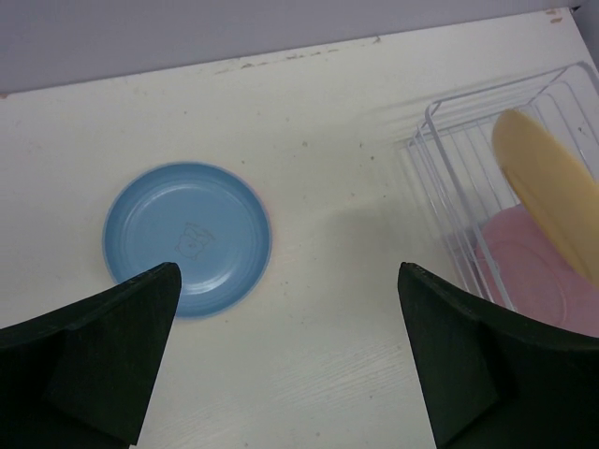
[INFO] farther one between the blue plate at (x=188, y=235) and the spot at (x=444, y=313): The blue plate at (x=188, y=235)
[INFO] Distance (the spot at (x=133, y=357), the spot at (x=444, y=313)): 9.2 cm
[INFO] estimated depth of the pink plate at (x=533, y=275): 41.8 cm
[INFO] distance from camera to the spot at (x=144, y=242): 44.6 cm
[INFO] the blue plate at (x=188, y=235)–the spot at (x=367, y=420) distance: 33.9 cm
